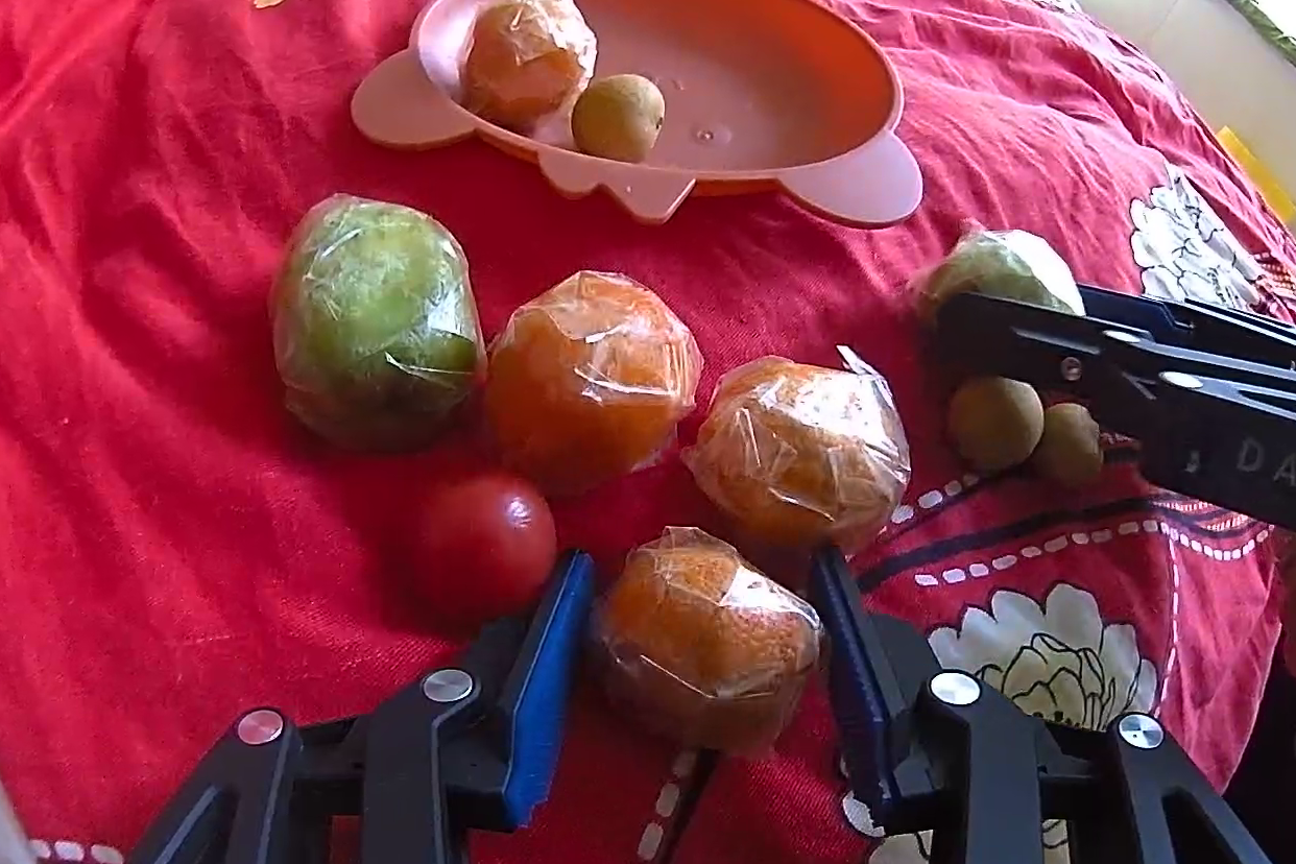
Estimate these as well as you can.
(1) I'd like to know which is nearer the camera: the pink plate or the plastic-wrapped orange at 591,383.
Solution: plastic-wrapped orange
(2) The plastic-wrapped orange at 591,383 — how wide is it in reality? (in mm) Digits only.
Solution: 41
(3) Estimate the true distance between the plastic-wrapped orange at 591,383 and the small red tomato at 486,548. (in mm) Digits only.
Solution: 33
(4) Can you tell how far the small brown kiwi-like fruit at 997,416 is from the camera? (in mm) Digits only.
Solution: 148
